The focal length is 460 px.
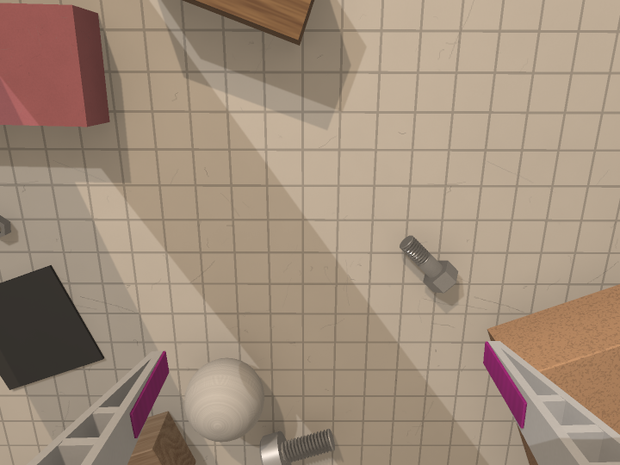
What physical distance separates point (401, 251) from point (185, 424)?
212 millimetres

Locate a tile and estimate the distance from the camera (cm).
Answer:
(40, 330), 32.7 cm

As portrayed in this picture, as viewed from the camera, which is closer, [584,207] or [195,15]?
[195,15]

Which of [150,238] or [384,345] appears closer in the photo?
[150,238]

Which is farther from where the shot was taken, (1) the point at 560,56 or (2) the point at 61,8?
(1) the point at 560,56

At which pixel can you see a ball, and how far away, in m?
(224, 399), 0.291 m

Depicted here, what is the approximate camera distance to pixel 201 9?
0.870ft

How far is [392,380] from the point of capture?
1.126 feet

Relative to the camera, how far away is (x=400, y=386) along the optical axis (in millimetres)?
345

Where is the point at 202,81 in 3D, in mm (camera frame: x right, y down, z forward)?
(-64, -90, 277)

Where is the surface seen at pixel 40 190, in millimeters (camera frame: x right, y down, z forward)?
(-173, -27, 298)

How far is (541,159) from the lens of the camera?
29.3 cm

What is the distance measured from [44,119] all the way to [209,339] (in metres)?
0.176

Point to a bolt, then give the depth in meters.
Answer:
[433, 268], 0.299 meters

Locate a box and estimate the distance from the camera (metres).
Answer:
(573, 351), 0.278 metres

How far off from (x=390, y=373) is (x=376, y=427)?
4.9 cm

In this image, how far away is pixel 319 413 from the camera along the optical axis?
1.156 ft

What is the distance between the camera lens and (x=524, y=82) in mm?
278

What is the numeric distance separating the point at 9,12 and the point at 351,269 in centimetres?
24.1

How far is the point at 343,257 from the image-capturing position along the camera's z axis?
1.026ft

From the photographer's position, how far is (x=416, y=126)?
286 millimetres
